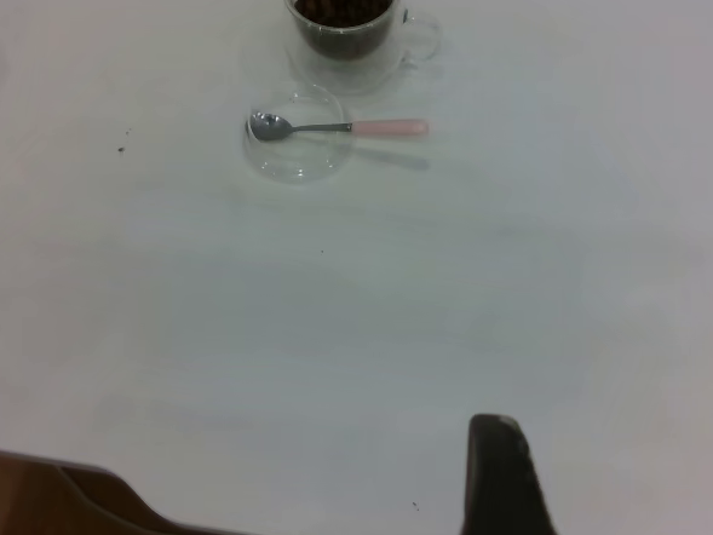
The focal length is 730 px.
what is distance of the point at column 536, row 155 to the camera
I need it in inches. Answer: 22.1 inches
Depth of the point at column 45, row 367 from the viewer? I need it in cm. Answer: 48.9 centimeters
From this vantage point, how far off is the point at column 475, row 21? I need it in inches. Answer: 24.7 inches
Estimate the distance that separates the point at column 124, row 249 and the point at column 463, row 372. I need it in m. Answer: 0.254 meters
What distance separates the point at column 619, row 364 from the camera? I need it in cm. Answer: 48.3 centimeters
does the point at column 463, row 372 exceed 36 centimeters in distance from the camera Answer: yes
